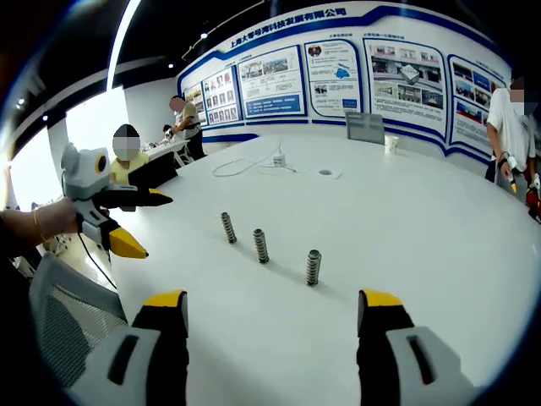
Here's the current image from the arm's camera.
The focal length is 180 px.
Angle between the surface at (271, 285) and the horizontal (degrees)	0
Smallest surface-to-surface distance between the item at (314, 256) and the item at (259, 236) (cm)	6.7
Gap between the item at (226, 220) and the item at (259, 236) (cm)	6.6
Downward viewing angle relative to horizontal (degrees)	30
